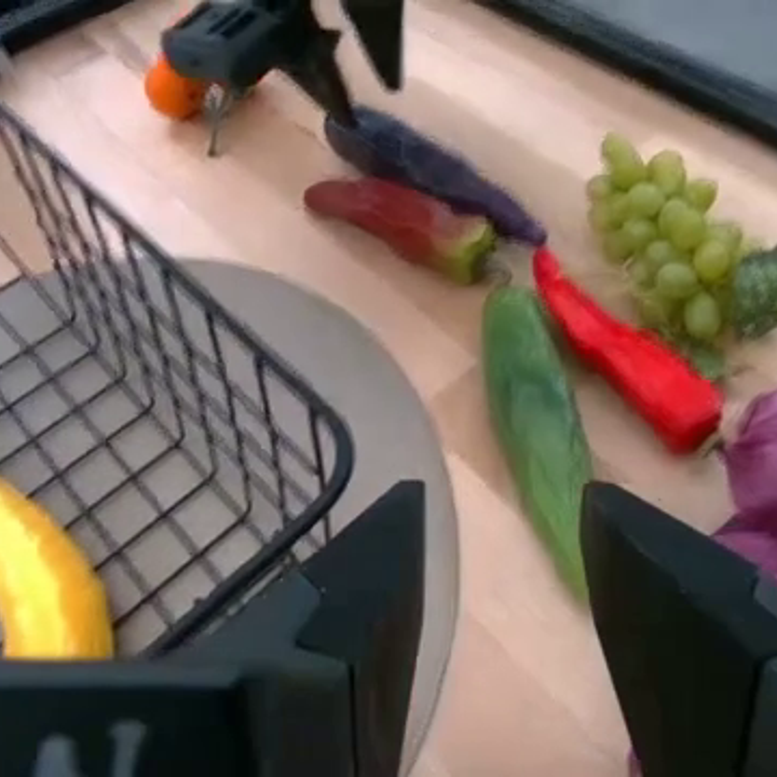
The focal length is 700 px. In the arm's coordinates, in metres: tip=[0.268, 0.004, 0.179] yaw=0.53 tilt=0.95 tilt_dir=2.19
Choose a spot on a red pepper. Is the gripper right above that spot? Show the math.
Red pepper: at (674, 398)
Where the gripper would land: (539, 710)
Gap right in the picture: about 0.069 m
Gap up in the picture: about 0.125 m
Picture right, in the arm's axes = (cos(yaw), sin(yaw)) = (cos(0.53), sin(0.53)) = (0.863, 0.506)
Picture up, in the arm's axes = (-sin(yaw), cos(yaw)) = (-0.506, 0.863)
Move = gap right * picture right + gap up * picture up = 0.069 * (0.863, 0.506) + 0.125 * (-0.506, 0.863) = (-0.004, 0.143) m
Target = tip + move = (0.268, 0.004) + (-0.004, 0.143) = (0.264, 0.147) m
Length of the move = sqrt((-0.004)^2 + 0.143^2) = 0.143 m
Lined up (within 0.02 m)? 0.143 >= 0.02, so no
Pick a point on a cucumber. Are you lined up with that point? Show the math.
Cucumber: at (534, 417)
Where the gripper would land: (539, 710)
Gap right in the picture: about 0.005 m
Gap up in the picture: about 0.114 m
Picture right, in the arm's axes = (cos(yaw), sin(yaw)) = (cos(0.53), sin(0.53)) = (0.863, 0.506)
Picture up, in the arm's axes = (-sin(yaw), cos(yaw)) = (-0.506, 0.863)
Move = gap right * picture right + gap up * picture up = 0.005 * (0.863, 0.506) + 0.114 * (-0.506, 0.863) = (-0.053, 0.101) m
Target = tip + move = (0.268, 0.004) + (-0.053, 0.101) = (0.215, 0.105) m
Length of the move = sqrt((-0.053)^2 + 0.101^2) = 0.114 m
Lined up (within 0.02 m)? 0.114 >= 0.02, so no
